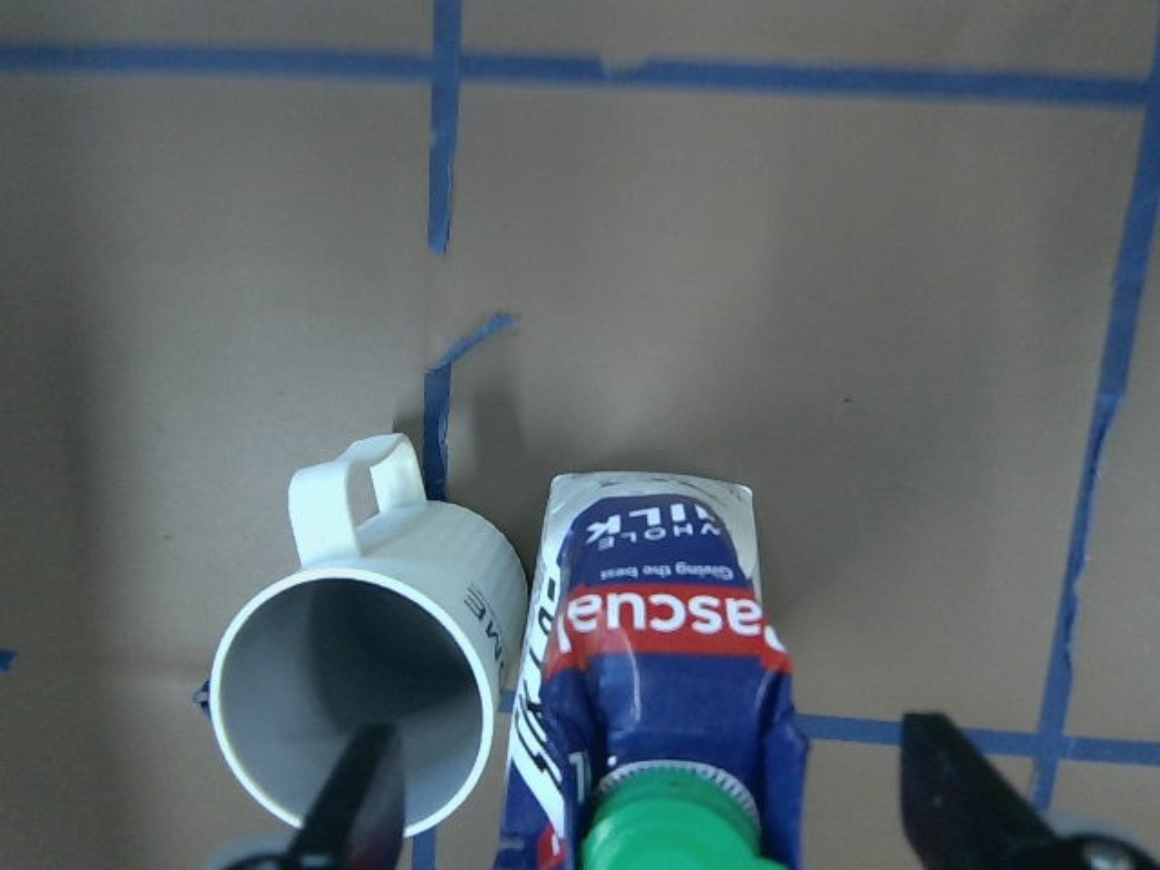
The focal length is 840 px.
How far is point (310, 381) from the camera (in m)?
0.324
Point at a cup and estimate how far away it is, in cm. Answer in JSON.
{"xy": [396, 626], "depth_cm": 33.1}
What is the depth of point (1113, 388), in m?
0.302
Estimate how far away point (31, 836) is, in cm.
37.1
